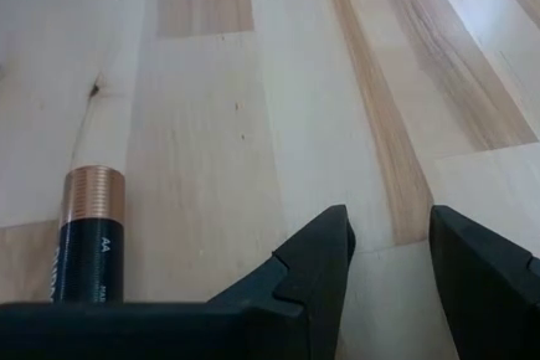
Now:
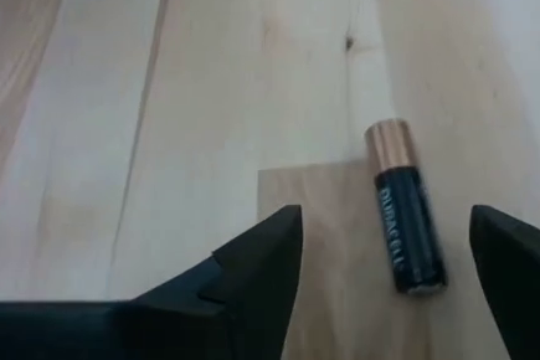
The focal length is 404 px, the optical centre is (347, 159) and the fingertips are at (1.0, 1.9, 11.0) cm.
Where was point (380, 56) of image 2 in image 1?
[127, 103]
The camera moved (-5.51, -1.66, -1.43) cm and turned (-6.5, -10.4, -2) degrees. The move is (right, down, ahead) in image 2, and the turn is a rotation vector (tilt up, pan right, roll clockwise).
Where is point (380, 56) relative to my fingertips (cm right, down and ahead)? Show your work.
Same point in image 1: (127, 103)
Lens distortion: small
Corrected for the turn = (127, 103) rotated by (6.5, 10.4, 2) degrees = (213, 55)
Shift in x = 213 - 380 = -167 px
Pixels from centre = 213 - 347 = -134 px
Depth = (focal length * move right - pixels from centre * move ahead) / shift = (404 * (-5.51) - (-134) * (-1.43)) / (-167) = (-2226.04 - 191.62) / (-167) = -2417.66 / (-167) = 14.5 cm
Right of the camera = (x - centre x) * depth / focal length = (380 - 347) * 14.5 / 404 = 1.2 cm
Down from the camera = (y - centre y) * depth / focal length = (56 - 159) * 14.5 / 404 = -3.7 cm
Offset = (right, down, depth) - fingertips = (1.2, -3.7, 14.5) - (1.0, 1.9, 11.0) = (0.2, -5.6, 3.5) cm
If I closed now, would that point be between the fingertips? no
